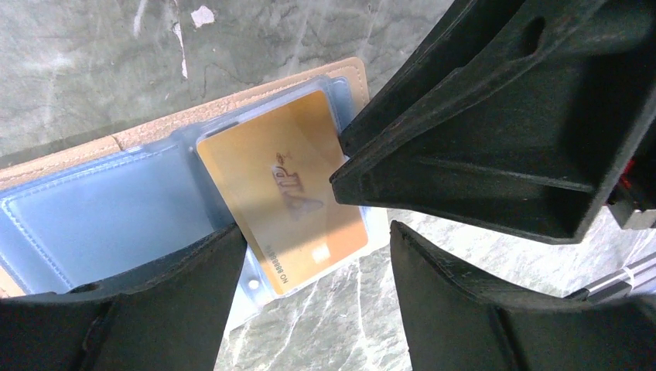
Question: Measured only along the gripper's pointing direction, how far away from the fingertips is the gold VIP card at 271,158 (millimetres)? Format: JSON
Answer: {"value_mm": 14}

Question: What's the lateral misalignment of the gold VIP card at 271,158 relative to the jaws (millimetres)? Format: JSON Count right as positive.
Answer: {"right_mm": -17}

